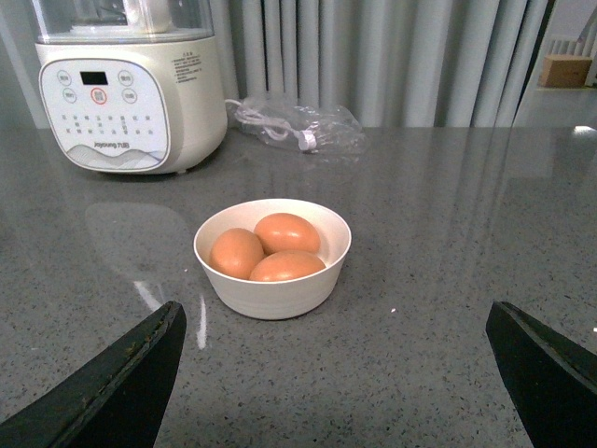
**How far away from the fingertips is the bowl located at 273,289?**
14.1 cm

